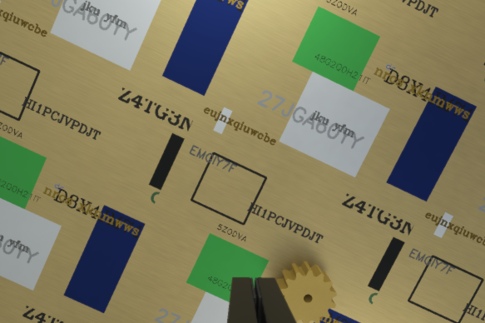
[request] Give me the in-plane correction for aiming the gripper at point [185, 31]. [cm] Round it.
[reply] left: 4; up: 14
[request] Give me the in-plane correction for aiming the gripper at point [479, 27]. [cm] Round it.
[reply] right: 18; up: 14
[request] Give me the in-plane correction for aiming the gripper at point [220, 149]. [cm] Round it.
[reply] left: 1; up: 5
[request] What's the depth to the gear? [cm] Round it.
[reply] 26
[request] How much more must the gripper move forward for its fingers to be level with point [479, 27]? [cm] Round it.
[reply] 15
[request] Relative to the gripper, how far over to the left or right is the gear? [cm] Round it.
[reply] right: 5
[request] How far ahead of the fingertips, in the direction they point, is point [185, 31]? [cm] Round it.
[reply] 15
[request] Depth of point [220, 149] from the viewer? [cm] Round it.
[reply] 27
